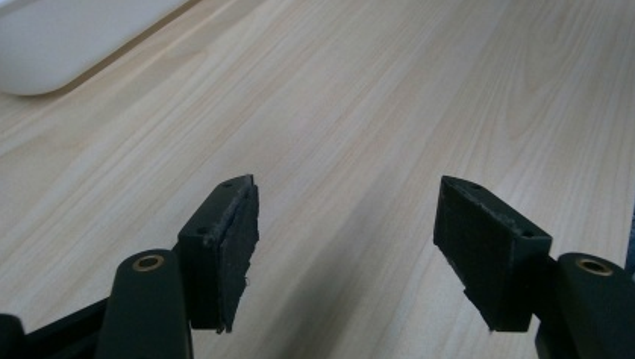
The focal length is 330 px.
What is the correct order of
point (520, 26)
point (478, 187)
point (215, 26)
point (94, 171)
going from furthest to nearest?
point (520, 26) → point (215, 26) → point (94, 171) → point (478, 187)

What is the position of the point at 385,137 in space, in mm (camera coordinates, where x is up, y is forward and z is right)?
(22, 173, 36)

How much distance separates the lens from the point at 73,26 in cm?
14.3

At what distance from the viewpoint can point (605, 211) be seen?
166mm

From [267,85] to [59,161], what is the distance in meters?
0.105

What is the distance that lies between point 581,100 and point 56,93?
29.5cm

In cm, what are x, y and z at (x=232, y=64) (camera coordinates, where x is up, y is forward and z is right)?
(6.5, 18.4, -4.8)

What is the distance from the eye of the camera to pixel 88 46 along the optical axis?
15.4cm

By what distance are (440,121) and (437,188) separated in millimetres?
42

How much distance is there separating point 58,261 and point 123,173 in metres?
0.043

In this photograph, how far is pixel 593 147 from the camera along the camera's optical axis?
184mm

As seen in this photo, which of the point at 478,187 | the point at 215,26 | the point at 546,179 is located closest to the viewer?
the point at 478,187

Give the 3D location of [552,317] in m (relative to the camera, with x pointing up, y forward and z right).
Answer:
(-0.027, 0.065, 0.047)

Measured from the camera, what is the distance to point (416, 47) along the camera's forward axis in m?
0.205

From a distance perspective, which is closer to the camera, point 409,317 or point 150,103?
point 409,317

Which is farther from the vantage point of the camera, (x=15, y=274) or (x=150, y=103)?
(x=150, y=103)

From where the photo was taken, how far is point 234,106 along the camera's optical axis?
6.76 inches

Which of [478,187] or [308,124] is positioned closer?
[478,187]

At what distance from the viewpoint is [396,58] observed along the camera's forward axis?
19.9cm

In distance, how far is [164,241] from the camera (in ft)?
0.454

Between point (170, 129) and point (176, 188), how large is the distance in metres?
0.033

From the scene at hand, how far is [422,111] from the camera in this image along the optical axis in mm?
183

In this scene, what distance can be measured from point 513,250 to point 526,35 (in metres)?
0.215
